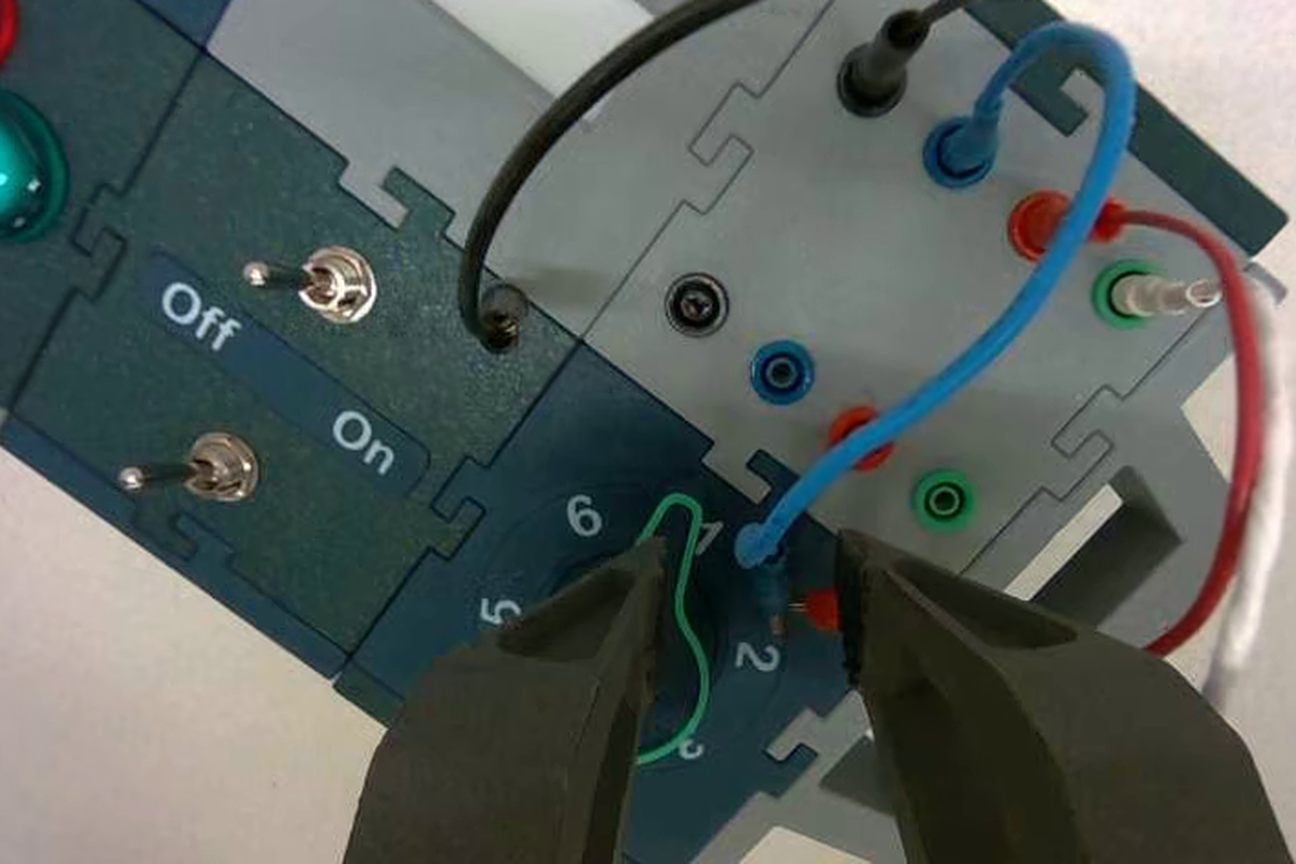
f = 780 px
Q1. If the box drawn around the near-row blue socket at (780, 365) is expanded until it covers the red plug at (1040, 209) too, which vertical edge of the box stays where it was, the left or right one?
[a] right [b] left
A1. [b] left

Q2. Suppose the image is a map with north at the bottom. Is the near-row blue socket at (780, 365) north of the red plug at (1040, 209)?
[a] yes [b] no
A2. [a] yes

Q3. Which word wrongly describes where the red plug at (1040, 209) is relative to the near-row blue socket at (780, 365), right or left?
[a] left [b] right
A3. [a] left

